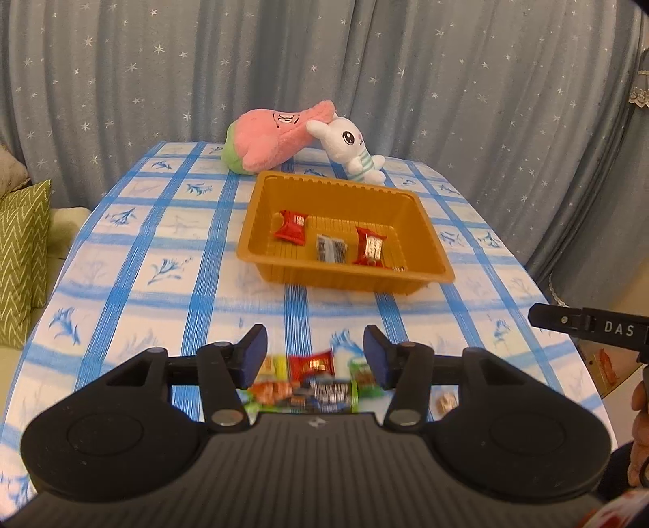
**Question:** which is nearer, the point at (489, 468) or the point at (164, 142)
**Answer:** the point at (489, 468)

**Question:** Give me the range from the camera to the point at (78, 239).
**Answer:** approximately 38.1cm

**Question:** How far does the point at (111, 258) sit from the point at (164, 142)?
**Answer:** approximately 48.3cm

**Question:** Estimate the distance that separates the point at (407, 235) and the point at (132, 48).
**Answer:** approximately 83.5cm

**Question:** Out of the point at (111, 258) and the point at (132, 48), which one is the farther away?
**Answer:** the point at (132, 48)

